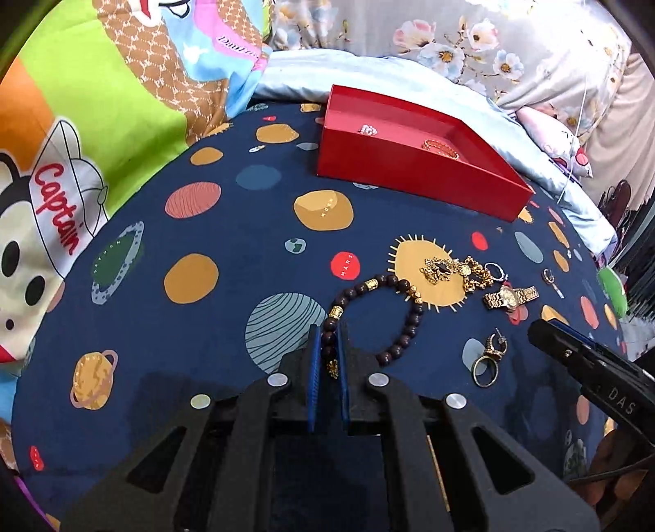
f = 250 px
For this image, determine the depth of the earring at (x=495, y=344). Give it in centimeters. The camera is 14 centimeters from the earring at (x=495, y=344).
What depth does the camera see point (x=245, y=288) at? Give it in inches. 5 inches from the camera.
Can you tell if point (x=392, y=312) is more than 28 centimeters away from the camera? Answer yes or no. no
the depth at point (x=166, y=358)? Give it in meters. Estimated at 0.10 meters.
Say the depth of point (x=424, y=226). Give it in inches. That's 8 inches.
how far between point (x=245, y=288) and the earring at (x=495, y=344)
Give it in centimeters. Roughly 17 centimeters.
